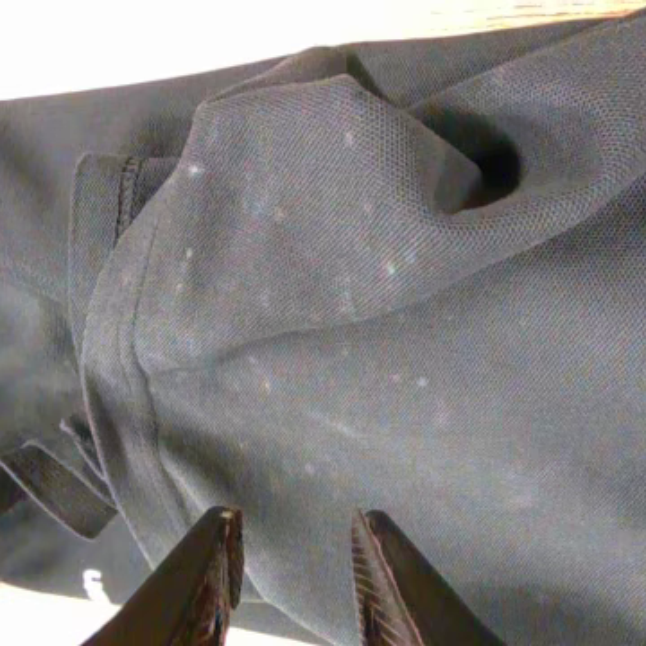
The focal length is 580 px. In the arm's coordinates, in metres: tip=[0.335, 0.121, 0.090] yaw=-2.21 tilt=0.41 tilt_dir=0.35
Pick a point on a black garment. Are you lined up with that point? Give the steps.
Black garment: at (431, 314)
Going straight down, the gripper lands at: (388, 393)
Error right in the picture ≈ 0.010 m
Error up in the picture ≈ 0.023 m
Picture right, in the arm's axes = (cos(yaw), sin(yaw)) = (cos(-2.21), sin(-2.21)) = (-0.597, -0.803)
Picture up, in the arm's axes = (-sin(yaw), cos(yaw)) = (0.803, -0.597)
Move = error right × picture right + error up × picture up = 0.010 × (-0.597, -0.803) + 0.023 × (0.803, -0.597) = (0.012, -0.022) m
Target = tip + move = (0.335, 0.121) + (0.012, -0.022) = (0.347, 0.099) m
Length of the move = √(0.012² + (-0.022)²) = 0.025 m
Lined up (within 0.02 m)? 0.025 ≥ 0.02, so no
